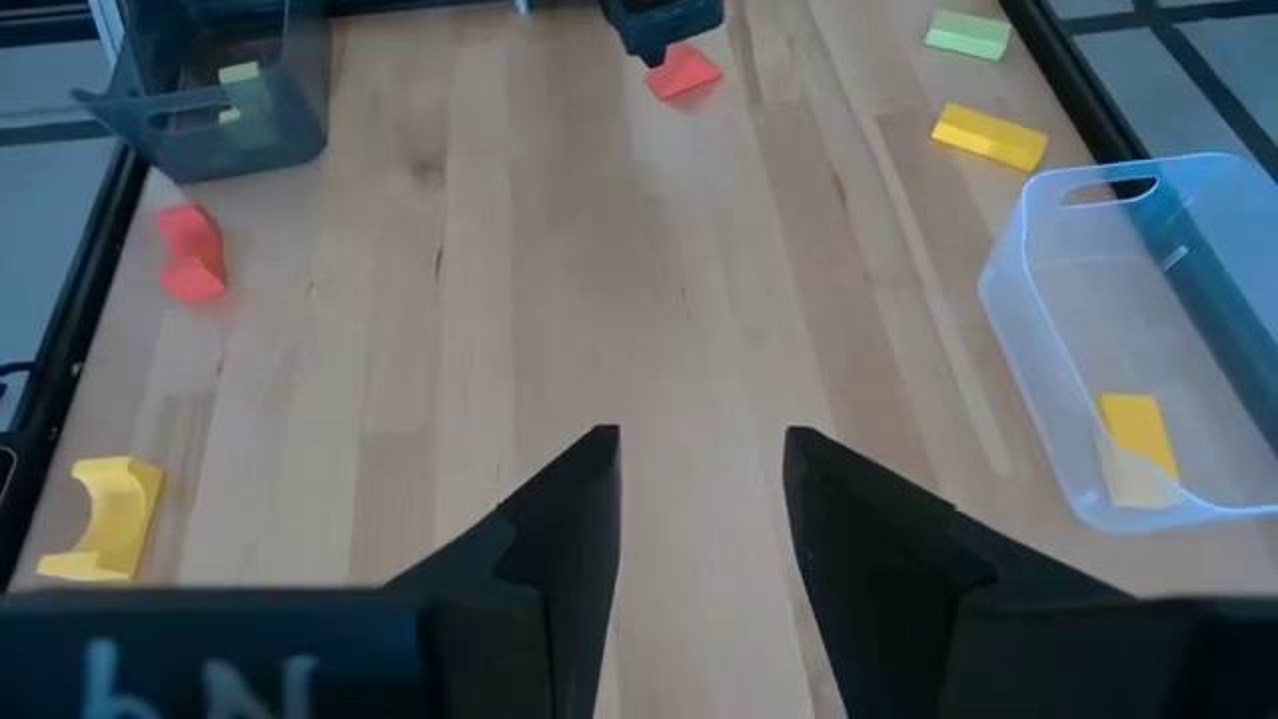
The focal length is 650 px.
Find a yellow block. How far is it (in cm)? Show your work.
Position in the image: (973, 130)
Opposite edges: (939, 120), (1043, 155)
Apparent size = √((1043 − 939)² + (155 − 120)²) = 110 px
Real size ≈ 7.6 cm
Distance from the camera = focal length × real size ÷ apparent size = 650 × 7.6 ÷ 110 = 44.9 cm
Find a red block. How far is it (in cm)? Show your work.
Position in the image: (689, 70)
Opposite edges: (645, 82), (707, 58)
Apparent size = √((707 − 645)² + (82 − 58)²) = 66 px
Real size ≈ 5.6 cm
Distance from the camera = focal length × real size ÷ apparent size = 650 × 5.6 ÷ 66 = 55.2 cm
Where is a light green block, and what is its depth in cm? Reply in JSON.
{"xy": [973, 36], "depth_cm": 52.2}
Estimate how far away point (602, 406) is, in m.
0.39
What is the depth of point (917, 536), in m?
0.07
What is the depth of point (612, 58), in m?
0.54
